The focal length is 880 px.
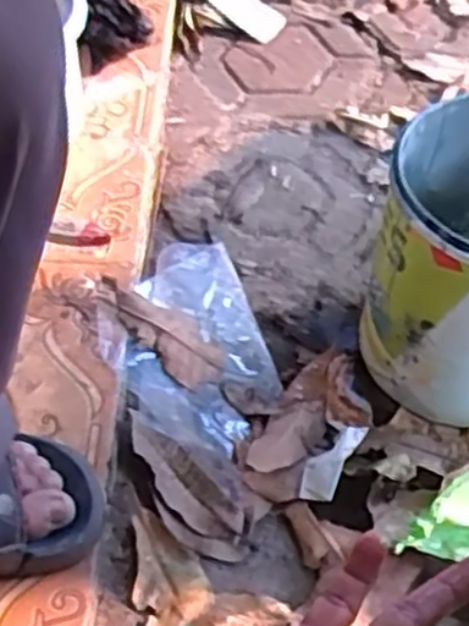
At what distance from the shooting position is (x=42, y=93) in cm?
31.1

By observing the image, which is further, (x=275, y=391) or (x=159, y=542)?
(x=275, y=391)

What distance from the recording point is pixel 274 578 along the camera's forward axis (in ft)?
2.039

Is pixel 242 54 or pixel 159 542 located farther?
pixel 242 54

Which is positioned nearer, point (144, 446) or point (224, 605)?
point (224, 605)

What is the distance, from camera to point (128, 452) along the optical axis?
0.678 meters

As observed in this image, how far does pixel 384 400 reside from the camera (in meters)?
0.720

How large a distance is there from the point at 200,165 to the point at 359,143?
0.534ft

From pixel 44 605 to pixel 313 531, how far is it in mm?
199

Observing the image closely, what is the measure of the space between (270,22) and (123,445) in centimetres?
57.1

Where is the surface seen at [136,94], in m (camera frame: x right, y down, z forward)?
(-0.098, -0.214, 0.939)

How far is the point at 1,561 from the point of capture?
0.583m

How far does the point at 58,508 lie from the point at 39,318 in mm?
200

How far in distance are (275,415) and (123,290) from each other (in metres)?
0.174

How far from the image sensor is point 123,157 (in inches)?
34.58

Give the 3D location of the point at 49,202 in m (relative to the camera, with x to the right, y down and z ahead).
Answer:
(-0.072, -0.042, 0.360)

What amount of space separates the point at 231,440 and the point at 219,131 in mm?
381

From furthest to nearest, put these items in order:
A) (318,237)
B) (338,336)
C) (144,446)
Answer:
(318,237) > (338,336) > (144,446)

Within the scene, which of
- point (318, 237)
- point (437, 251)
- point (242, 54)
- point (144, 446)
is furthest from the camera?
point (242, 54)

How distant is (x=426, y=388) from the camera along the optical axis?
0.682 metres

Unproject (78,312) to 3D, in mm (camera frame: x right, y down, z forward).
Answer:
(-130, 2, 754)

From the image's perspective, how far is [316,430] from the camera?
0.700 metres

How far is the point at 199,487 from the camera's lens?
2.175ft
